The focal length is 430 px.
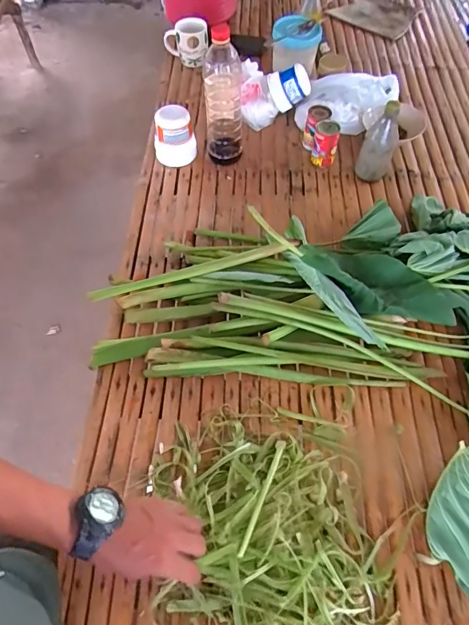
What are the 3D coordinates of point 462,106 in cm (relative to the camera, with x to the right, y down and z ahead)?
(58.0, -52.4, 108.6)

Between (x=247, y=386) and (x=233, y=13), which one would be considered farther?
(x=233, y=13)

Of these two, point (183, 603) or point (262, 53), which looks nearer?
point (183, 603)

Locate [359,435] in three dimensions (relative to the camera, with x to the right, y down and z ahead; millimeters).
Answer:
(193, 191, 660)

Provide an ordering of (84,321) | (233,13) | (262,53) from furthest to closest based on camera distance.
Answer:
1. (84,321)
2. (233,13)
3. (262,53)

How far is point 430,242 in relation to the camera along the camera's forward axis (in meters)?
0.732

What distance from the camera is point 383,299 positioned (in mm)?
724

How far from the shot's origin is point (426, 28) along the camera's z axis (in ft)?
4.147

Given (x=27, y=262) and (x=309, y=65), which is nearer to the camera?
(x=309, y=65)

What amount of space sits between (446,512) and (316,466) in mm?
175

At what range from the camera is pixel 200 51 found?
1.127m

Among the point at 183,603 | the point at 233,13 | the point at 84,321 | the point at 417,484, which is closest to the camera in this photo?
the point at 183,603

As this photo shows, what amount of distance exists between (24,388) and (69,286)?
44.3 centimetres

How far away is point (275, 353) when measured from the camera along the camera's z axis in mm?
692

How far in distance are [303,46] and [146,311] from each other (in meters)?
0.789

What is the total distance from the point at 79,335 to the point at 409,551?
134.5 cm

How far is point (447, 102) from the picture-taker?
43.44 inches

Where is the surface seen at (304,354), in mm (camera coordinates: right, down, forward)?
(114, 69, 691)

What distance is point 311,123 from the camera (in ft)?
3.048

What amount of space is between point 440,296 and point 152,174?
64.9 centimetres

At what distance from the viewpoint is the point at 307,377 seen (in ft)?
2.281

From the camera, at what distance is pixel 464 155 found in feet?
3.254

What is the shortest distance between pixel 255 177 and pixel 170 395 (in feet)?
1.732
